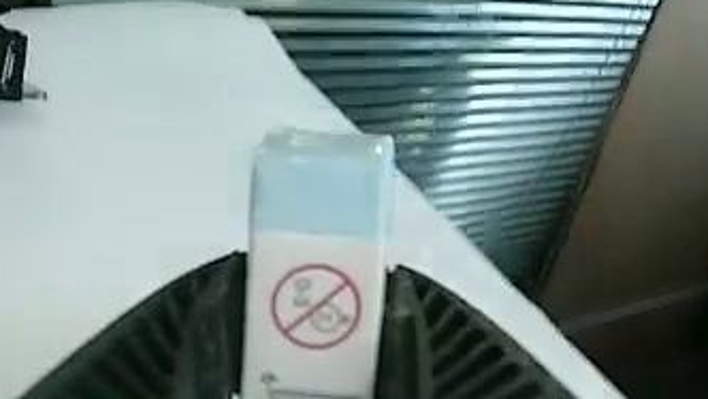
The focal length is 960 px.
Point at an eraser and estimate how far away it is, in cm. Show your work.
Location: (320, 195)
Opposite edges: (241, 376), (373, 390)
Size in the image = sqrt((373 - 241)**2 + (390 - 376)**2) = 133 px
True size ~ 1.8 cm
Distance from the camera = focal length * true size / size in the image = 960 * 1.8 / 133 = 13.0 cm
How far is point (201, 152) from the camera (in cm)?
62.7
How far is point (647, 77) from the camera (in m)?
1.165
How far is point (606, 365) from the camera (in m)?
1.492
